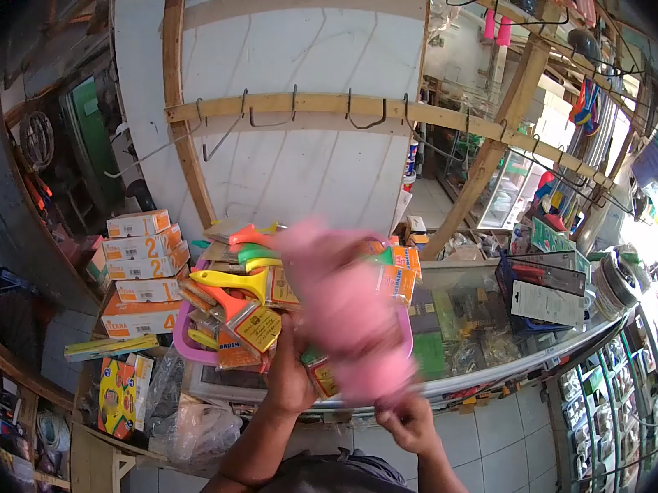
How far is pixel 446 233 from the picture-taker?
0.695m

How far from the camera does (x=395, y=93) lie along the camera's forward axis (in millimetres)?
420

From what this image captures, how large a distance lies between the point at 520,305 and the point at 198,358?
702 millimetres

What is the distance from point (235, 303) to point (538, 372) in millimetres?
1543

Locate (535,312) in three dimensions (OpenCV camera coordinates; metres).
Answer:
(0.517, 0.161, 0.458)

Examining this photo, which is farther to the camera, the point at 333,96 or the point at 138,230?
the point at 138,230

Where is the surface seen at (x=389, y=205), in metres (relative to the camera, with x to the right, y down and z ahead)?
(0.155, -0.105, 0.630)

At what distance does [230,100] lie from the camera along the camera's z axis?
39.8 cm

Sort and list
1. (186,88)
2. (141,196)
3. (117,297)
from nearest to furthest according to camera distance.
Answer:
(186,88), (117,297), (141,196)

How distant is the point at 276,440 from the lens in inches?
10.40

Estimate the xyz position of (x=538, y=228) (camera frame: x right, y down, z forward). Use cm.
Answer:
(57.5, -5.4, 51.7)

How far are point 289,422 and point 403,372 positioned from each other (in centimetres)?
15.5

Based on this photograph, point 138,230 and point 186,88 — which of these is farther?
point 138,230

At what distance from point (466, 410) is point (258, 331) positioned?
1374 mm

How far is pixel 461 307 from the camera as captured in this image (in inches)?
30.07

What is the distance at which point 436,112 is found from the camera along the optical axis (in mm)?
427

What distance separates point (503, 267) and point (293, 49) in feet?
2.515

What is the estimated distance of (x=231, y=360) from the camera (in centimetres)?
31.7

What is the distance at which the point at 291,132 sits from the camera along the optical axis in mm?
501

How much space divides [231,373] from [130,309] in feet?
1.092

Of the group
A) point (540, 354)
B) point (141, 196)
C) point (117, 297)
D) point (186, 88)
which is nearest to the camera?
point (186, 88)

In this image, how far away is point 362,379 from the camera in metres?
0.243

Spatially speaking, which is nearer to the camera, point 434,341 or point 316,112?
point 316,112
